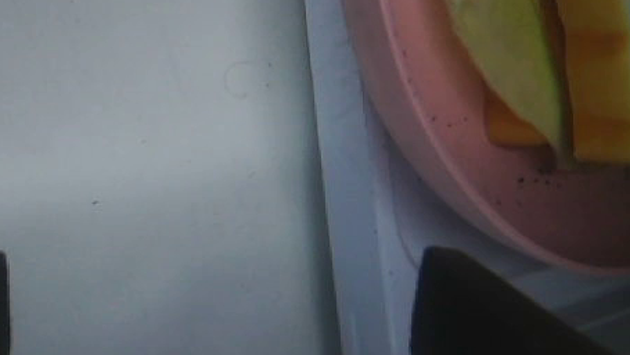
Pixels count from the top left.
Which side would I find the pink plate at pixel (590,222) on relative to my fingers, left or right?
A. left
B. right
B
